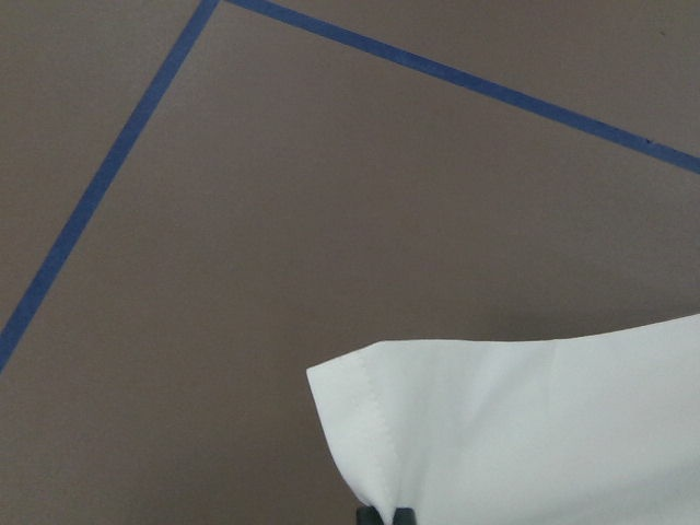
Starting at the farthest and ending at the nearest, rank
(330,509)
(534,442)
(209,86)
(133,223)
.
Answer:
(209,86) > (133,223) > (330,509) > (534,442)

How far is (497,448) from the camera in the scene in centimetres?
20.5

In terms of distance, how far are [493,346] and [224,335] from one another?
12.7cm

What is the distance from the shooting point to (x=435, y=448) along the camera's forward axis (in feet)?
0.642

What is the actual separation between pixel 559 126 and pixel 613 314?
10.8 centimetres

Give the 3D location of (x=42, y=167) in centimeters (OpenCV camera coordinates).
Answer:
(-16.5, -5.2, 27.1)

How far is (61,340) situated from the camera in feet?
0.809

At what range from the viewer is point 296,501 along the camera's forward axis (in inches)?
9.04

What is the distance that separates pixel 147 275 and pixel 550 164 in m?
0.222

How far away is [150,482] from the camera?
9.07 inches

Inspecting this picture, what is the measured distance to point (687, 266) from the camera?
0.264m

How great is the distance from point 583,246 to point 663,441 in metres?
0.099

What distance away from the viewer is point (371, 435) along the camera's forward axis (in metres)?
0.184

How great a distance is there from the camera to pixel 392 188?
273mm

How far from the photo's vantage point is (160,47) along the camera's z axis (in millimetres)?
294

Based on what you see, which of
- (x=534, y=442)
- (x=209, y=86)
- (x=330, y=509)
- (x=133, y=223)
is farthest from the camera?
(x=209, y=86)

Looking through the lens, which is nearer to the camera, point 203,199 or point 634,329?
point 634,329

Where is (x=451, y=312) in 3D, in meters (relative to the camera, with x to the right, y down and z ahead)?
(0.051, 0.024, 0.255)

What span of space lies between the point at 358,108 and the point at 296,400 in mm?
161

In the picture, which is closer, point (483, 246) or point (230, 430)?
point (230, 430)

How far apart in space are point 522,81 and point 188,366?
0.240 meters

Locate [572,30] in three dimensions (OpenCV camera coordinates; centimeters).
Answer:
(13.3, -14.1, 30.3)

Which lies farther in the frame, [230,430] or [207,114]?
[207,114]
